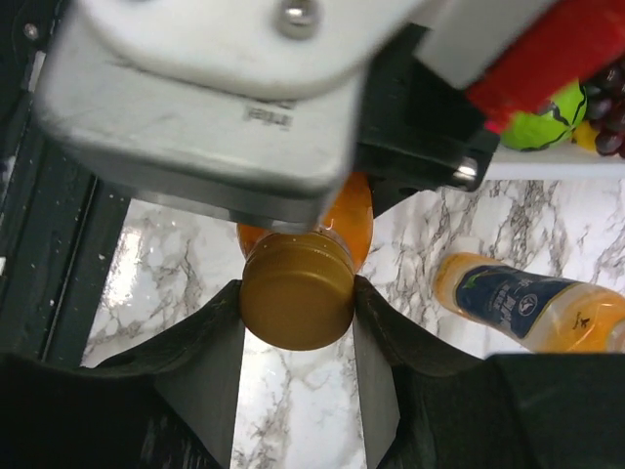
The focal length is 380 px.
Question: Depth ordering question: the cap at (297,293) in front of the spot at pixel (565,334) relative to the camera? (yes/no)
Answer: Yes

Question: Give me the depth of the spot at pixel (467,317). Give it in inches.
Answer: Roughly 14 in

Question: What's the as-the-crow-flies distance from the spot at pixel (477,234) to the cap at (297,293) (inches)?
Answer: Roughly 14 in

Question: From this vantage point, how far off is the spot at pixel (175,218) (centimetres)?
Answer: Roughly 36 cm

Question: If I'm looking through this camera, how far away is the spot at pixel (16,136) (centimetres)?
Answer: Roughly 33 cm

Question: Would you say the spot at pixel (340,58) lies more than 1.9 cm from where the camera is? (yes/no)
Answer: Yes

